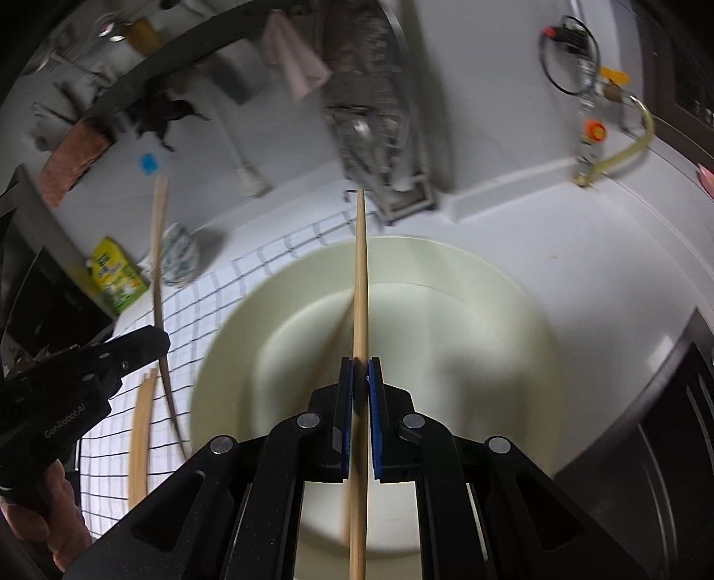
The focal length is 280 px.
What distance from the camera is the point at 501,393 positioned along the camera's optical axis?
0.188 meters

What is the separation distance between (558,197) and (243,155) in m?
0.571

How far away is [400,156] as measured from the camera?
10.70 inches

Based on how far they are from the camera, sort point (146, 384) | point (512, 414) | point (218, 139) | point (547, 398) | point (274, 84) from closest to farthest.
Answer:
point (547, 398), point (512, 414), point (146, 384), point (274, 84), point (218, 139)

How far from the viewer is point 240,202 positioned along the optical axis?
1.655 ft

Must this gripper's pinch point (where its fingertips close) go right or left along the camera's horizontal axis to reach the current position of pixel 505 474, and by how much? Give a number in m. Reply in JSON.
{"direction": "right", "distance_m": 0.036}

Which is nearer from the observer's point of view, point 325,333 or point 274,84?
point 325,333

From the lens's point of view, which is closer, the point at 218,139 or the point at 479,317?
the point at 479,317

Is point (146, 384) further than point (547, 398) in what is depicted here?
Yes

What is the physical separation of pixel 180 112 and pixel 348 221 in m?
0.337

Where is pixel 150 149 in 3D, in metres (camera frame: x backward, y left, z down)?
(-0.348, 0.400, -0.298)

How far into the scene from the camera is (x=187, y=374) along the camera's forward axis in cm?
32.0

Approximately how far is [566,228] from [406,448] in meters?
0.393

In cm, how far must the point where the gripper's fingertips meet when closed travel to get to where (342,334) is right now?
13.7

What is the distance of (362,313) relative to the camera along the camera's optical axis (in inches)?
5.43

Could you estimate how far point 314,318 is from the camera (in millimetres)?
286

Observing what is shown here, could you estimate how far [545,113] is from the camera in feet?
0.869

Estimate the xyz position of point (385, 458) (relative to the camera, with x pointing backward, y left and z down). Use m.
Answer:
(-0.067, -0.008, 0.043)

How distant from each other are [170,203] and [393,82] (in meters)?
0.488

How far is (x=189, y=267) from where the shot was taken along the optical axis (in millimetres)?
438

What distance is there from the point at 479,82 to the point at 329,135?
1.056 ft

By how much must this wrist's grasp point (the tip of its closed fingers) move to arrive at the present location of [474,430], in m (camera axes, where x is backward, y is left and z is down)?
(-0.049, -0.087, 0.059)

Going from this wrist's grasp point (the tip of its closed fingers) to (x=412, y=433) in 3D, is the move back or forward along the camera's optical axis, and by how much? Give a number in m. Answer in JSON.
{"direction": "back", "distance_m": 0.056}

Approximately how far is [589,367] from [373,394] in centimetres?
23.8

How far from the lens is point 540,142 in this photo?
303 millimetres

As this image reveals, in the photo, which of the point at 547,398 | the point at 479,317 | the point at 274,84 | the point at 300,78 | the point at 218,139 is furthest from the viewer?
the point at 218,139

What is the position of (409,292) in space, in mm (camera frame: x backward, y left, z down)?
(-271, -52, -11)
